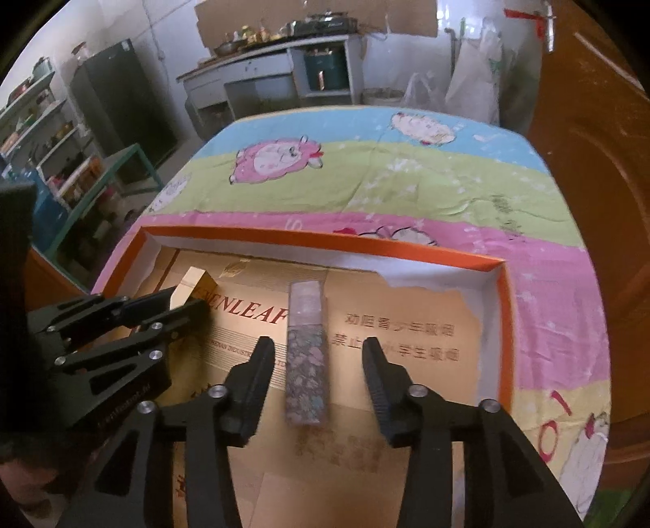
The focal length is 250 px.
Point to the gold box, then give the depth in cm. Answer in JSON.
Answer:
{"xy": [191, 286], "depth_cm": 16.1}

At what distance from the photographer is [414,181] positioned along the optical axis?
0.700ft

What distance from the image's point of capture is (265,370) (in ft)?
0.33

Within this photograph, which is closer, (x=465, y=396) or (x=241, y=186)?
(x=465, y=396)

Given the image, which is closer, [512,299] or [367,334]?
[512,299]

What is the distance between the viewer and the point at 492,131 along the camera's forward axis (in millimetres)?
267

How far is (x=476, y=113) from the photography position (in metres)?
0.78

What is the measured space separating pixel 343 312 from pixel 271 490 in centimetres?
11.6

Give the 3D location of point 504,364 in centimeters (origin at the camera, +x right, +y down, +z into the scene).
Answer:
(9.3, 4.4, 9.7)

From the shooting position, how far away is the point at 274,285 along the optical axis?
169 mm

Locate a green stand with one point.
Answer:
(122, 167)

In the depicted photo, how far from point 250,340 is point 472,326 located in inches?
5.37

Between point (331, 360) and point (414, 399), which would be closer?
point (414, 399)

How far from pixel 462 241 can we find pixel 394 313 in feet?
0.28

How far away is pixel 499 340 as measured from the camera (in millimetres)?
107

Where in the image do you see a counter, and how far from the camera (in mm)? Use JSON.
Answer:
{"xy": [264, 69], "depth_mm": 1058}

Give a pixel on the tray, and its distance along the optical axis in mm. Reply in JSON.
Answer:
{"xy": [325, 240], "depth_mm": 151}

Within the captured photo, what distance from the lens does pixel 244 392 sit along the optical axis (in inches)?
3.08

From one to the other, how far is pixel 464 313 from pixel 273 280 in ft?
0.42

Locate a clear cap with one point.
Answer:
(306, 304)

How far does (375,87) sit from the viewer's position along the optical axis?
1.33 metres

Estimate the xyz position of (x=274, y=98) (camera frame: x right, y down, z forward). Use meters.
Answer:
(-0.338, -1.295, 1.449)
